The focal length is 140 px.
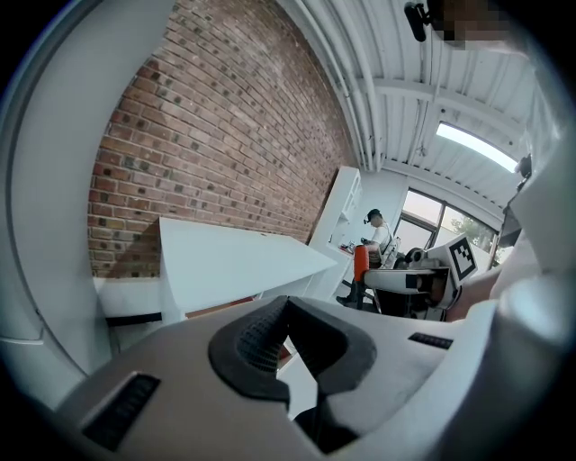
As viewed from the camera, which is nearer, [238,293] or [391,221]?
[238,293]

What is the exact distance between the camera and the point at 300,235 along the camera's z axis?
1826 mm

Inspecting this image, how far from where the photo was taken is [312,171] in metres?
1.473

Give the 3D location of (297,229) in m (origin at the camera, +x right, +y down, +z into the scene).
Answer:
(0.125, -0.022, 1.701)

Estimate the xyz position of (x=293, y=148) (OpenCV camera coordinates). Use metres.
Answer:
(0.057, -0.744, 1.110)

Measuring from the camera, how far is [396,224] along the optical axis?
243.7 cm

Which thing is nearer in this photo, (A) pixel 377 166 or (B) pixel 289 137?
(B) pixel 289 137

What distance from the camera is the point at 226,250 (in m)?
0.593

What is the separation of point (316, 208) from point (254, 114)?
1.391m

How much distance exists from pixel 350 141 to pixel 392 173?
145.2 centimetres

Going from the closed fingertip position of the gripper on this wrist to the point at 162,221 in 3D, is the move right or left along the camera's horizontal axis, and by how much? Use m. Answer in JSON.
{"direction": "left", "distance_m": 0.625}

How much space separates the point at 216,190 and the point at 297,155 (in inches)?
32.13

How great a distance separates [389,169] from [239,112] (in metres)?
3.271

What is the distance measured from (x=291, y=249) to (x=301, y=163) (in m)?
0.862

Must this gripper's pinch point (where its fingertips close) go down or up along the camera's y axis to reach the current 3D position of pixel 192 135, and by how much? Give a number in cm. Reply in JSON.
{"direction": "up", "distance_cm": 54.4}

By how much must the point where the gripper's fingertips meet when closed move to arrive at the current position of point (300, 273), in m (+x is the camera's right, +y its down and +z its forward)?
(0.058, 0.168, 0.578)

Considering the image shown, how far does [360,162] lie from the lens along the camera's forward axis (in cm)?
265.2

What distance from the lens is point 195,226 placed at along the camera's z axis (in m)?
0.687

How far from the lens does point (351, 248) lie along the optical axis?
2.055m

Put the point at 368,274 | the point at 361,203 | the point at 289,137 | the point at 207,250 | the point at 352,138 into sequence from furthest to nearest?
the point at 361,203 > the point at 352,138 > the point at 289,137 > the point at 207,250 > the point at 368,274

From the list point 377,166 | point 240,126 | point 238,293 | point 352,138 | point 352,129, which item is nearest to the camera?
point 238,293

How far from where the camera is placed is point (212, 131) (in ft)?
1.958

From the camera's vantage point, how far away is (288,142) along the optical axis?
103.6 cm

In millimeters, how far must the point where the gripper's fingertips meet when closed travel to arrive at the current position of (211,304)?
290

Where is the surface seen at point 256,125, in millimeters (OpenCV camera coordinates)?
(-205, -709, 770)

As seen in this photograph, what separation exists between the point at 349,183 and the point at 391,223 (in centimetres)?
162.1
